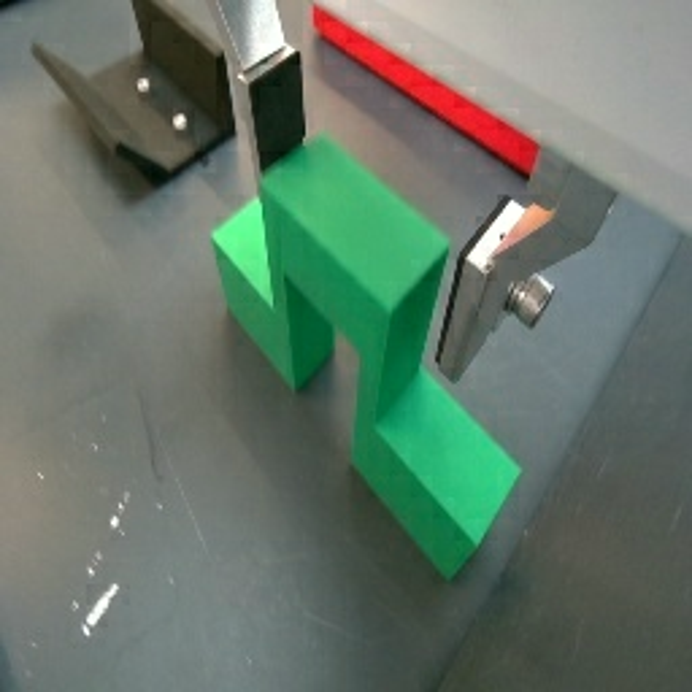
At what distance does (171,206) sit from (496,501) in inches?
9.53

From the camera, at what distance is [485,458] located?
163 mm

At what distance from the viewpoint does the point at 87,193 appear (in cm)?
28.8

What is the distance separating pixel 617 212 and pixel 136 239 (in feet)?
1.063

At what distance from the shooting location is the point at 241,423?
8.54 inches

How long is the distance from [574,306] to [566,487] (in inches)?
3.89

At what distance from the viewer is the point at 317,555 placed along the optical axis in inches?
7.46

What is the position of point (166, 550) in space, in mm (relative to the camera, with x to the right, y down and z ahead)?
(-78, 69, 189)

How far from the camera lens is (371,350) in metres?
0.141

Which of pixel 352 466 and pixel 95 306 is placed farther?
pixel 95 306

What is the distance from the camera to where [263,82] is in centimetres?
14.0

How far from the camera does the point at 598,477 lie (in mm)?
183

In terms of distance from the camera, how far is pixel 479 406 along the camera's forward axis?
0.223m

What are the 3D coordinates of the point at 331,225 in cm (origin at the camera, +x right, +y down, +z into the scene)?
(-0.2, -2.9, 13.7)

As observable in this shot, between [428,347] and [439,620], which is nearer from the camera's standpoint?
[439,620]

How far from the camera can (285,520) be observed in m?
0.196

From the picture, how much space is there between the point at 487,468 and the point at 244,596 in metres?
0.110

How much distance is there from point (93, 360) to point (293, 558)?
0.456 feet

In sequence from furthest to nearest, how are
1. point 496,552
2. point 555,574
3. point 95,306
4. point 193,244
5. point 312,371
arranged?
1. point 193,244
2. point 95,306
3. point 312,371
4. point 496,552
5. point 555,574

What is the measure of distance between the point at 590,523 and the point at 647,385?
6.8 centimetres

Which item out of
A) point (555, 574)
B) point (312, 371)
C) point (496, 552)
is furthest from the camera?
point (312, 371)

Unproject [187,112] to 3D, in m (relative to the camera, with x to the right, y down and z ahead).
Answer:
(-0.114, -0.133, 0.319)

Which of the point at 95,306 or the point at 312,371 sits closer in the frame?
the point at 312,371
